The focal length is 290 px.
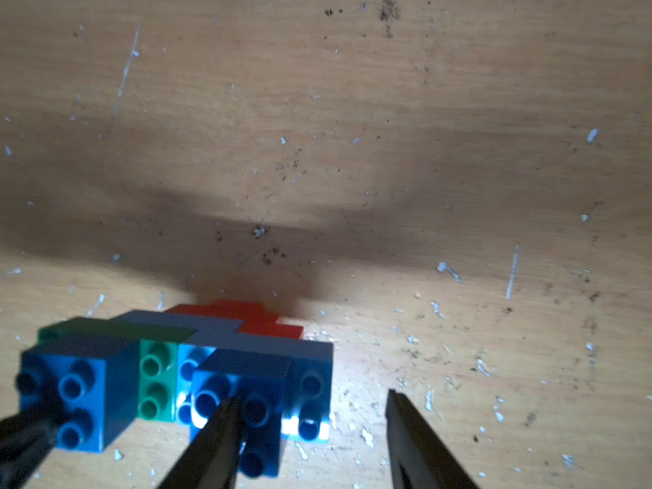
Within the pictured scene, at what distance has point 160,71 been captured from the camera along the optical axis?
0.18 meters

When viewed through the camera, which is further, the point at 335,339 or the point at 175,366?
the point at 335,339

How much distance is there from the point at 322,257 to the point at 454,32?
0.489 ft

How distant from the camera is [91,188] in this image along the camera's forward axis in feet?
0.62

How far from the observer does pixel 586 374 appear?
0.18 metres

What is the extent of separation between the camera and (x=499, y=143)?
182 mm

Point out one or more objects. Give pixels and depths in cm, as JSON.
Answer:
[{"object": "light blue bricks", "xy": [308, 383], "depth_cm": 10.5}, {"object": "green brick", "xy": [156, 380], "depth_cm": 10.7}]

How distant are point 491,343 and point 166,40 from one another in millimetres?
274

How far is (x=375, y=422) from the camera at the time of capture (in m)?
0.19

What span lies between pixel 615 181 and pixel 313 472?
247mm

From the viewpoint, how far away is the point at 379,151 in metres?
0.18

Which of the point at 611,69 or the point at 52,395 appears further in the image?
the point at 611,69

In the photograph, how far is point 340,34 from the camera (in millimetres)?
182

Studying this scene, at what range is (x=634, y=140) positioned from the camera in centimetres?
18.1

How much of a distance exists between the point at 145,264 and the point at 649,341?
31.3 cm

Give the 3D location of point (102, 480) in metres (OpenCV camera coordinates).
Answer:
(-0.159, 0.156, 0.195)

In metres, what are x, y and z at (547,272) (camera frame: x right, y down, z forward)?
(0.131, 0.016, 0.183)
